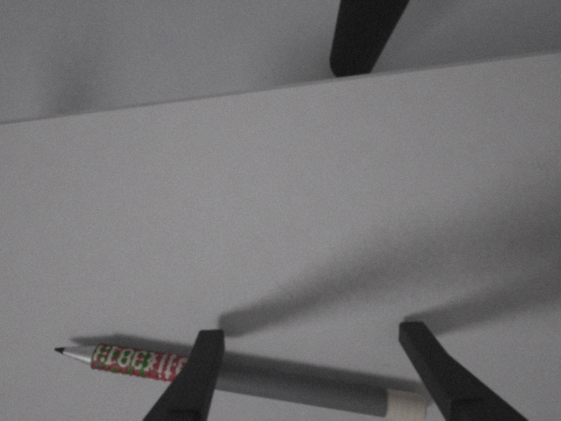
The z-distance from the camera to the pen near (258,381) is 5.3 in.
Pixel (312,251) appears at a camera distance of 5.5 in.
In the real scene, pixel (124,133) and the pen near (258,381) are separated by 4.3 in, point to point.
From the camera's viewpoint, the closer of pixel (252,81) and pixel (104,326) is pixel (104,326).
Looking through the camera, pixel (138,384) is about 5.8 in away.
